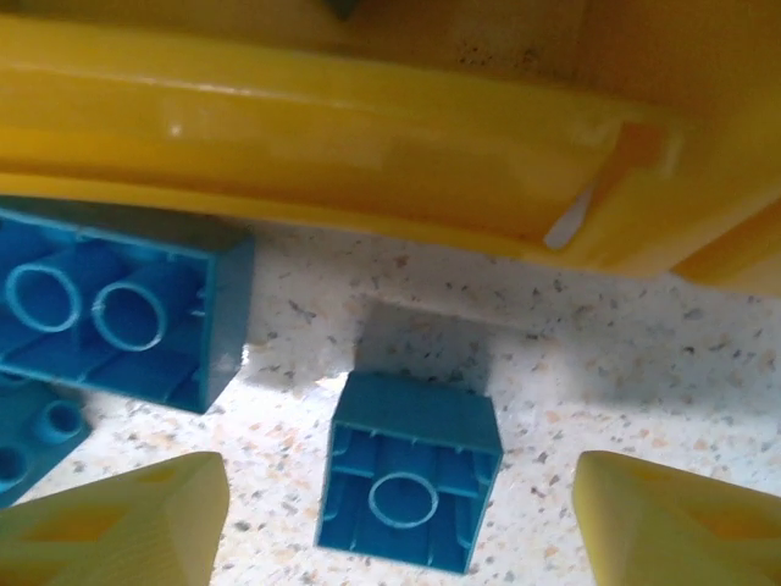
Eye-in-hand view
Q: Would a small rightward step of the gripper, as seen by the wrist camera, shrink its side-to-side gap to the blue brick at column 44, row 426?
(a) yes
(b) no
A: (b)
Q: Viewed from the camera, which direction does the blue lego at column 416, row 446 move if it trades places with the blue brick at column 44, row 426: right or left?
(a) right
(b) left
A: (b)
